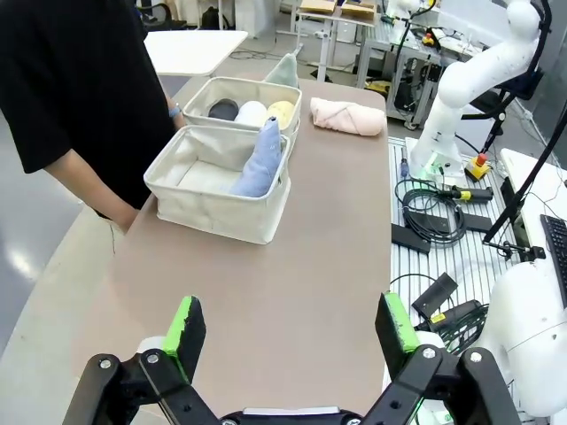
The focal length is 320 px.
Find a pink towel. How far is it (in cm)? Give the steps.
Pixel: (347, 116)
Opposite edges: (310, 111), (385, 124)
Size in pixels = √((385 − 310)² + (124 − 111)²) = 76 px
Physical size ≈ 23.8 cm
Depth = focal length × physical size ÷ size in pixels = 320 × 23.8 ÷ 76 = 100.2 cm
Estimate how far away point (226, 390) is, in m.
0.490
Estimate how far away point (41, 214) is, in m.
1.804
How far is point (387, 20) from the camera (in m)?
2.451
